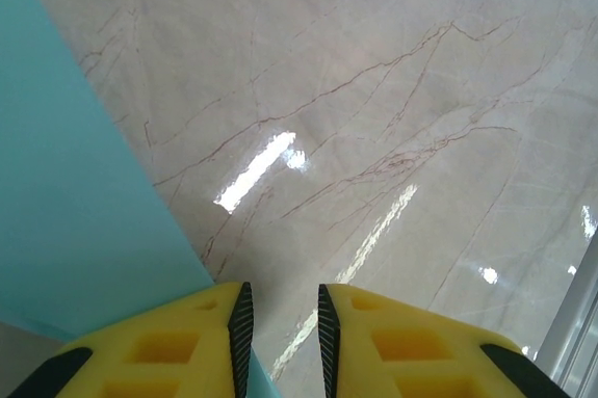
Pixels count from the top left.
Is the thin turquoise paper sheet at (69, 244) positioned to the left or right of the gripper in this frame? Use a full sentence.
The lateral correction needed for the thin turquoise paper sheet at (69, 244) is to the left.
